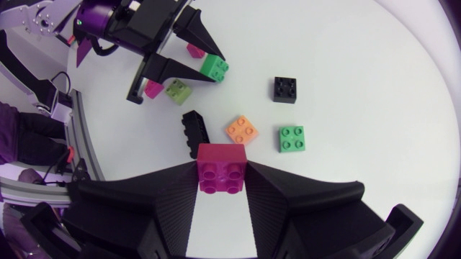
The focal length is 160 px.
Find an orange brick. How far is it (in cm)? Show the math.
Position in the image: (240, 130)
Endpoints: (234, 122), (249, 141)
Size in pixels = sqrt((249 - 234)^2 + (141 - 122)^2) = 24 px
Real size ≈ 3.2 cm
Depth = focal length * real size / size in pixels = 160 * 3.2 / 24 = 21.3 cm
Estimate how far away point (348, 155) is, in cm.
17.8
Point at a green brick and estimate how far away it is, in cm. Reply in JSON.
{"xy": [292, 133], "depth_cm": 19.1}
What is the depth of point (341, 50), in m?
0.220
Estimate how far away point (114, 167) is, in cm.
26.5
